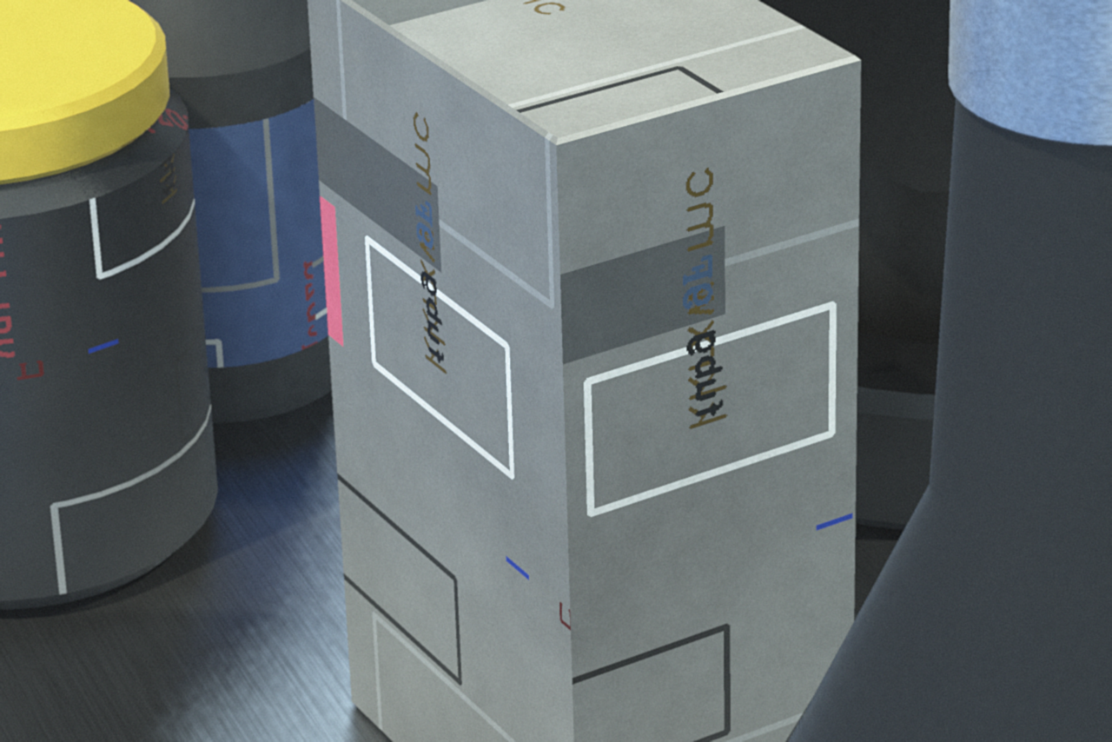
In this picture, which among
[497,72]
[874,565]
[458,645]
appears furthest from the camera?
[874,565]

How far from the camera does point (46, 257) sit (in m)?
0.784

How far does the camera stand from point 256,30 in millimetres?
862

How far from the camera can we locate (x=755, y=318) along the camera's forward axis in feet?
2.240

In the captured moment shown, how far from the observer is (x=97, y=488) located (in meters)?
0.813

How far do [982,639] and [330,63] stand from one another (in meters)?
0.355

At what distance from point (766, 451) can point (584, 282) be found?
6.0cm

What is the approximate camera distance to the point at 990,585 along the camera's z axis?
0.379m

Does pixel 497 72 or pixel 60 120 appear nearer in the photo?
pixel 497 72

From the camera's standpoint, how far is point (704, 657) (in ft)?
2.329

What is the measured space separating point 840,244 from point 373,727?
16.3cm

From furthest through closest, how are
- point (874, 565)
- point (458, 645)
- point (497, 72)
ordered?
point (874, 565)
point (458, 645)
point (497, 72)

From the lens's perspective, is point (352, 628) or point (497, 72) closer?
point (497, 72)

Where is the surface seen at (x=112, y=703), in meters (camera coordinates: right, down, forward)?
(-0.093, 0.070, 0.793)

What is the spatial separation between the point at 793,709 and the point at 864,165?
0.139 metres

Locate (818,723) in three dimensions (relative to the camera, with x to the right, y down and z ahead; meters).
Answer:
(0.028, 0.037, 0.401)

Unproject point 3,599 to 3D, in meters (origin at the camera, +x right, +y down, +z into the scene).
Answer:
(-0.120, 0.050, 0.819)

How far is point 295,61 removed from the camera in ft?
2.842

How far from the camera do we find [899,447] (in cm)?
83.3

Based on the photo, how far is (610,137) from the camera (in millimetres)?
649

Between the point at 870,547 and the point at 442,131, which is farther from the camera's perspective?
the point at 870,547

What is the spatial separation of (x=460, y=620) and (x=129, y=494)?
0.385 ft

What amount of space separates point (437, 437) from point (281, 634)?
113mm
